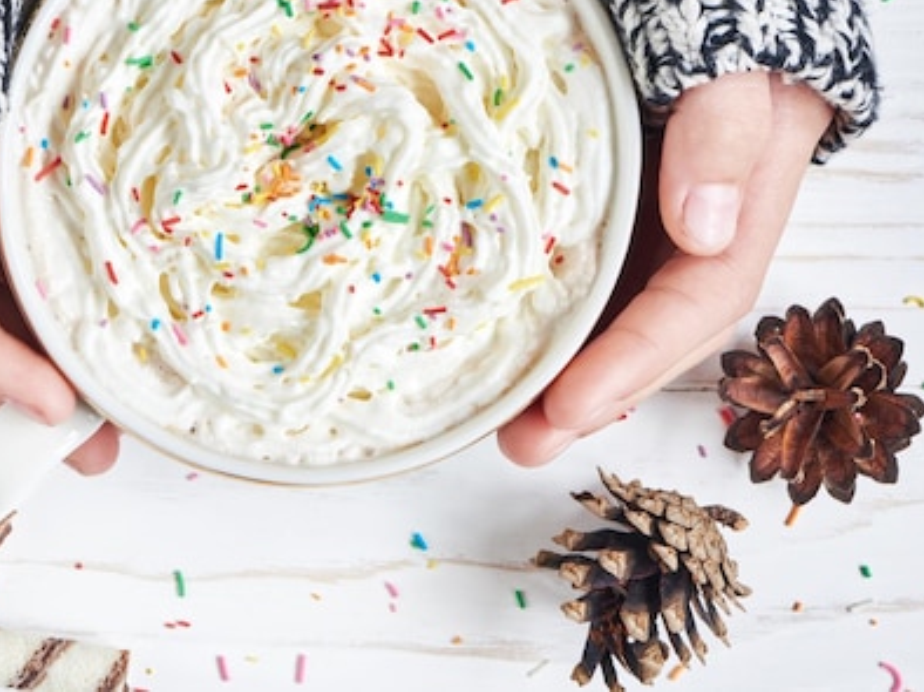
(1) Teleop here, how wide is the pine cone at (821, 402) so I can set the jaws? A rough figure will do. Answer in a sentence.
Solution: That'd be about 5 cm.
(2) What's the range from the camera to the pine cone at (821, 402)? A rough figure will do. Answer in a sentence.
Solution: I'd say 52 cm.
